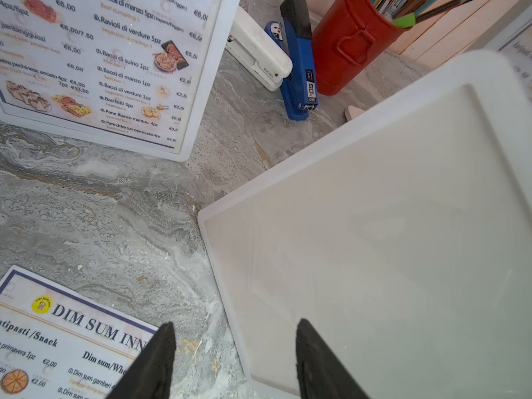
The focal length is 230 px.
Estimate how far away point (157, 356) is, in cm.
7.5
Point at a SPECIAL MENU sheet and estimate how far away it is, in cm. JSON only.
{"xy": [92, 57], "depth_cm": 16.0}
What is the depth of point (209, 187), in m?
0.26
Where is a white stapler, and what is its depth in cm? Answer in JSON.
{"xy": [251, 45], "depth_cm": 29.0}
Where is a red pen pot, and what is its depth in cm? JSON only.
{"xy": [354, 33], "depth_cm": 27.8}
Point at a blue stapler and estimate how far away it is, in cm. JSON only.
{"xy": [290, 32], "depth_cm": 30.7}
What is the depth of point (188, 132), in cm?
21.7
